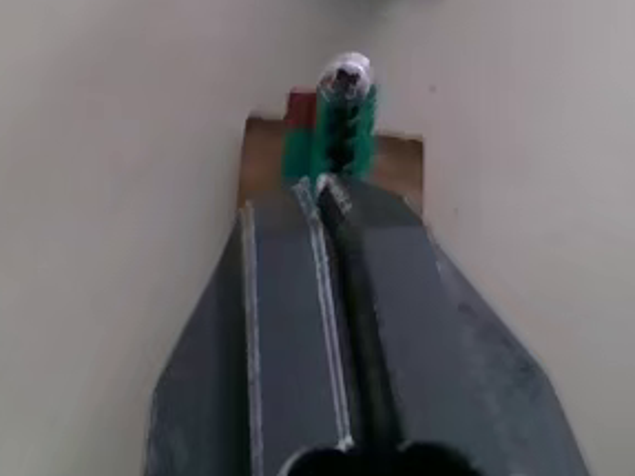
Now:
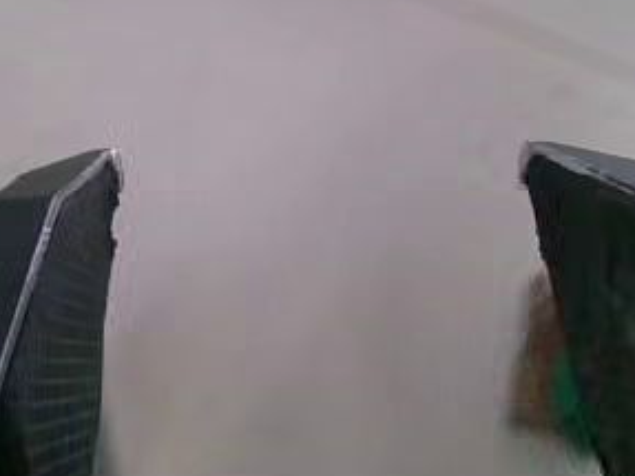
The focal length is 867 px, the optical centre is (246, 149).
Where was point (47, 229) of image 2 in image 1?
on the gripper
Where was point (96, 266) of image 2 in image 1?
on the gripper
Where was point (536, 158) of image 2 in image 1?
on the gripper
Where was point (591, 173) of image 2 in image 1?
on the gripper
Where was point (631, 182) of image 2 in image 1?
on the gripper
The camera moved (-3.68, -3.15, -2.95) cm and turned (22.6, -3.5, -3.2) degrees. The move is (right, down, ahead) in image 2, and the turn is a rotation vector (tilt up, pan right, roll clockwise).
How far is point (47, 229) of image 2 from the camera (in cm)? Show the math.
In image 1: it moves with the camera, so can't triangulate
Estimated depth ≈ 7.4 cm
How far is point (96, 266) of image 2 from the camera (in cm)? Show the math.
In image 1: it moves with the camera, so can't triangulate
Estimated depth ≈ 9.0 cm
